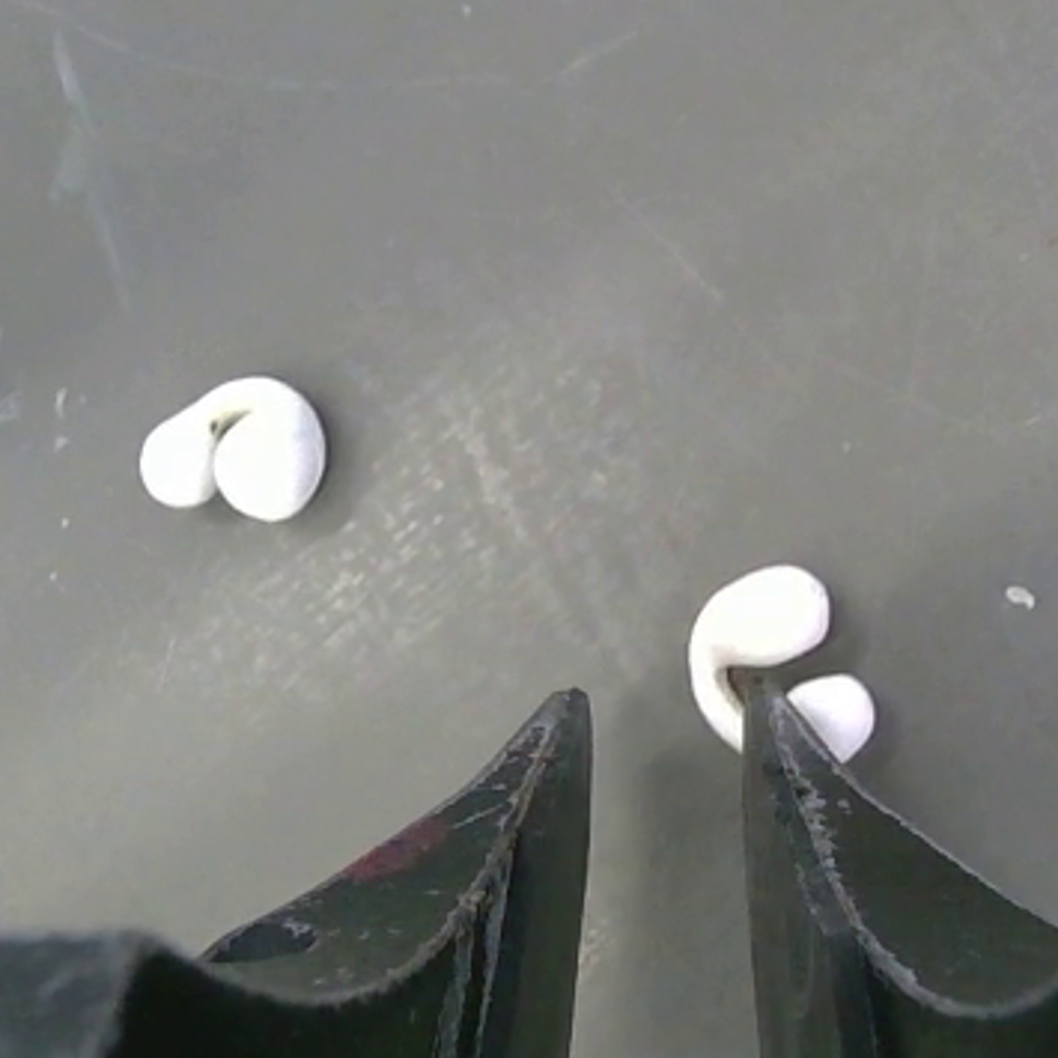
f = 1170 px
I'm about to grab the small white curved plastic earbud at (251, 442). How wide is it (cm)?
I'd estimate 2.7 centimetres.
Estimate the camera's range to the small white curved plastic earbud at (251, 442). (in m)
About 0.173 metres from the camera.
